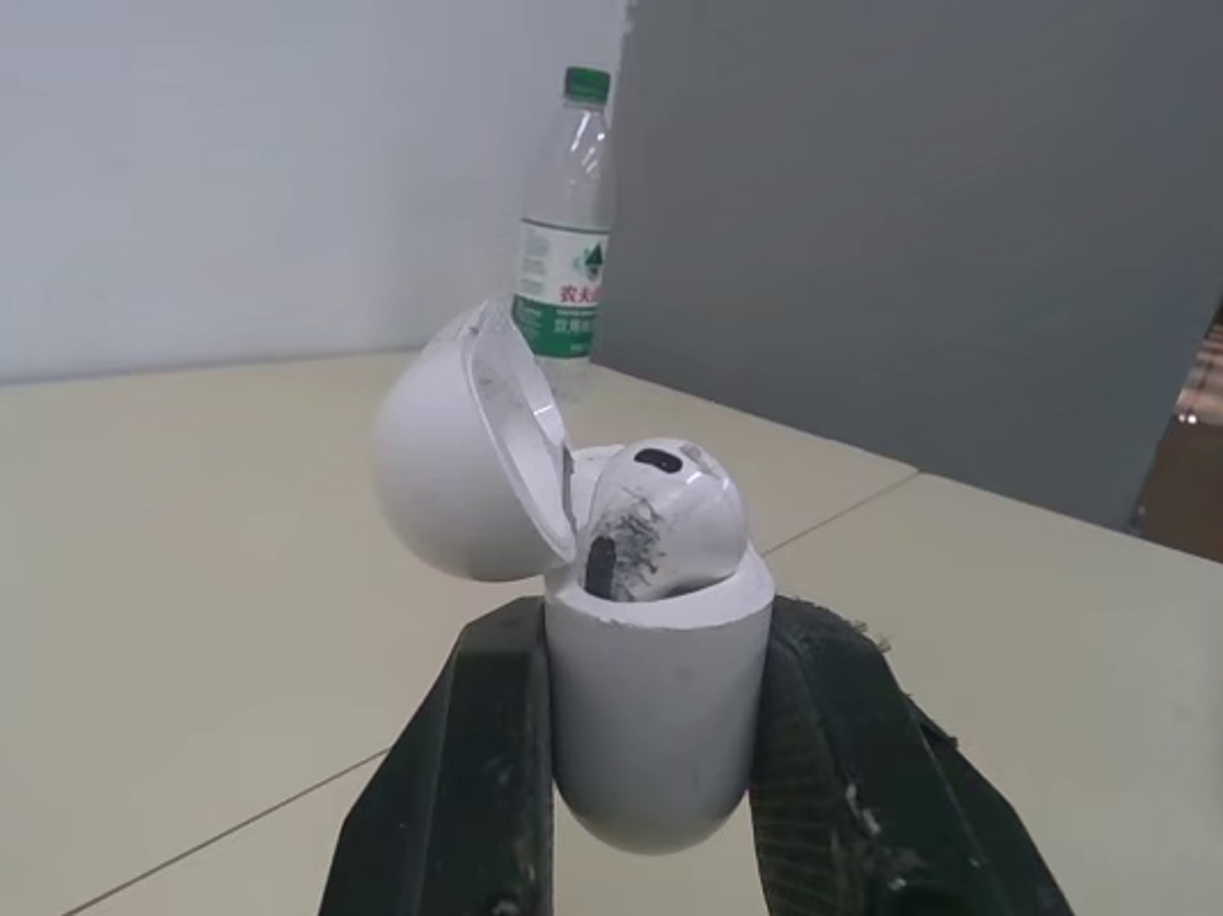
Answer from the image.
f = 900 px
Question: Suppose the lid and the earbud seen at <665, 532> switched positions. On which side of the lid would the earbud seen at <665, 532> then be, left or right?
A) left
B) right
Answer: A)

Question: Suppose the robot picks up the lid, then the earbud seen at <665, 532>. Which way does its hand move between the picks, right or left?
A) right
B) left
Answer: A)

